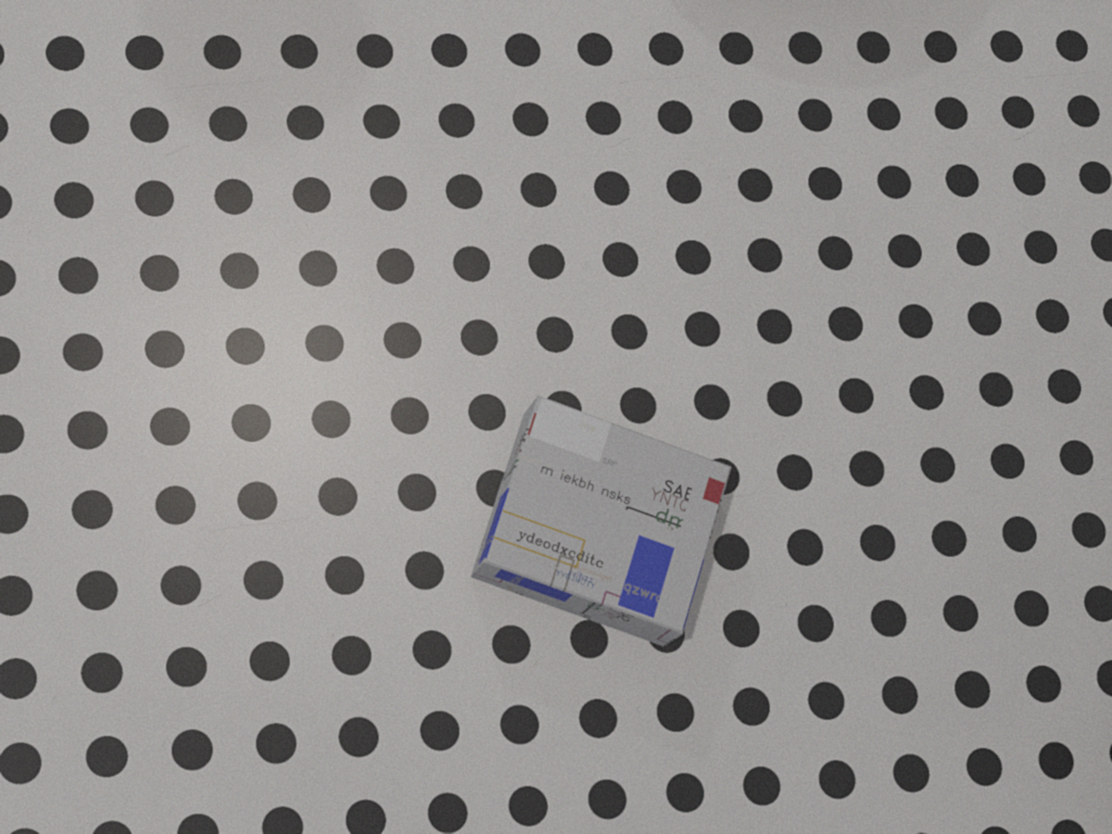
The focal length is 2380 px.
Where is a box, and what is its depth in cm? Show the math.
Pixel: (601, 522)
Opposite edges: (500, 485), (703, 557)
Size in the image = sqrt((703 - 500)**2 + (557 - 485)**2) = 215 px
Real size ~ 8.5 cm
Distance = focal length * real size / size in the image = 2380 * 8.5 / 215 = 94.1 cm
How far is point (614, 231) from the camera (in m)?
1.00
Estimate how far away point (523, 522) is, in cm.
92.5
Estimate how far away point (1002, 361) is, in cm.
102.2
